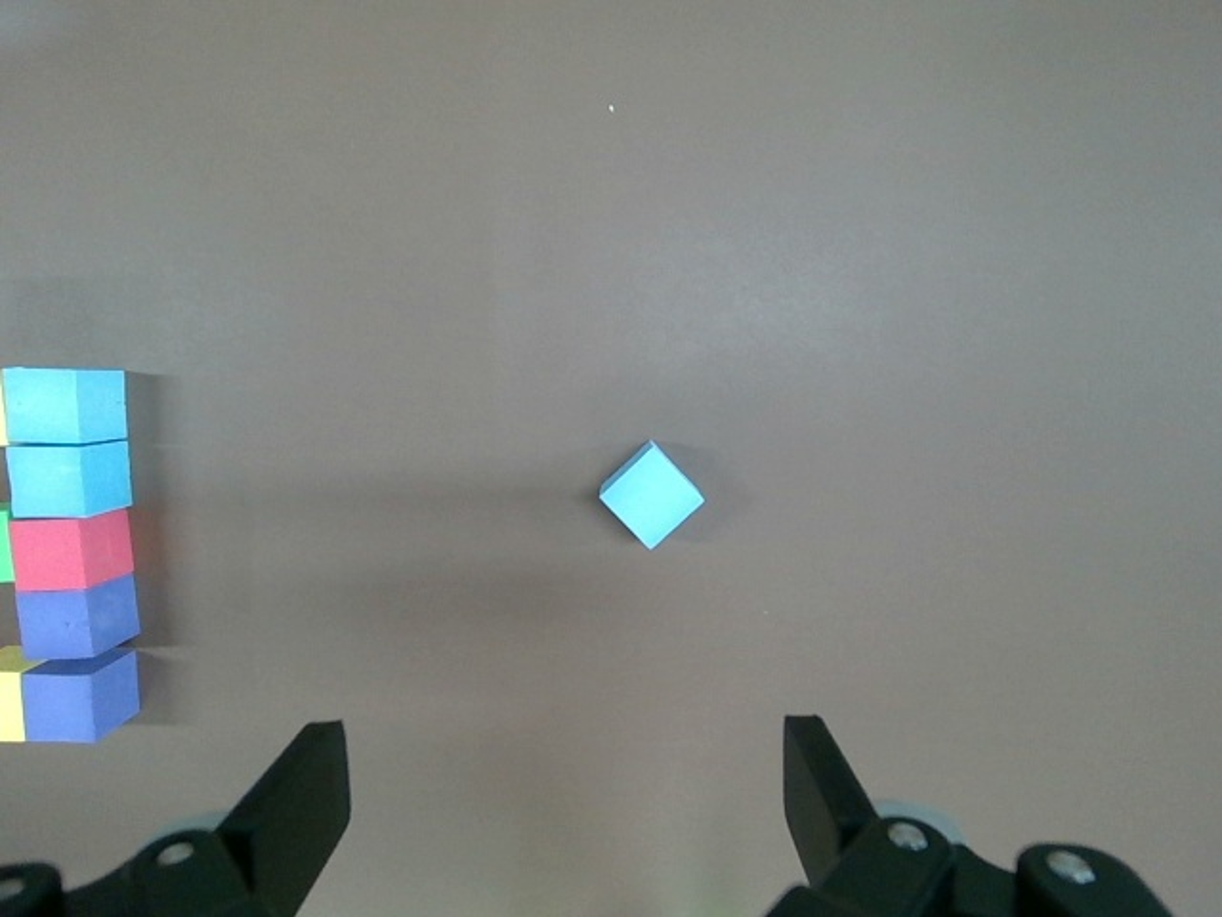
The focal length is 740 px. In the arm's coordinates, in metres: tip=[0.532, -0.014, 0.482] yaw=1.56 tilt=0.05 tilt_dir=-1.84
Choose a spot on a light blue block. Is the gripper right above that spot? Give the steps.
Light blue block: at (652, 495)
Where the gripper would land: (622, 480)
Offset right in the picture ≈ 0.023 m
Offset up in the picture ≈ -0.013 m
Picture right, in the arm's axes = (cos(yaw), sin(yaw)) = (cos(1.56), sin(1.56)) = (0.011, 1.000)
Picture up, in the arm's axes = (-sin(yaw), cos(yaw)) = (-1.000, 0.011)
Move = offset right × picture right + offset up × picture up = 0.023 × (0.011, 1.000) + (-0.013) × (-1.000, 0.011) = (0.013, 0.023) m
Target = tip + move = (0.532, -0.014) + (0.013, 0.023) = (0.545, 0.009) m
Distance to move = √(0.013² + 0.023²) = 0.026 m
Lined up (within 0.02 m)? 0.026 ≥ 0.02, so no
